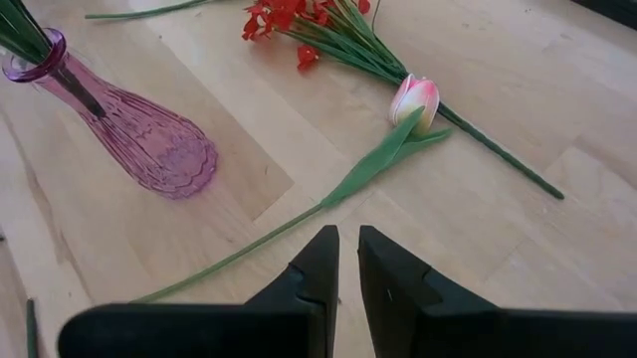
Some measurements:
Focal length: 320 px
[INFO] the surface at <270, 276> depth value (mm): 243
[INFO] distance from camera to the surface at <140, 23> (mm): 382
[INFO] line length the surface at <221, 188> to the surface at <358, 317> (mm): 154
[INFO] closer one (the surface at <433, 295>, the surface at <221, 188>): surface at <433, 295>
[INFO] line length the surface at <260, 255> to the surface at <140, 23> (mm): 327
[INFO] the surface at <375, 204> z distance from camera (mm): 250
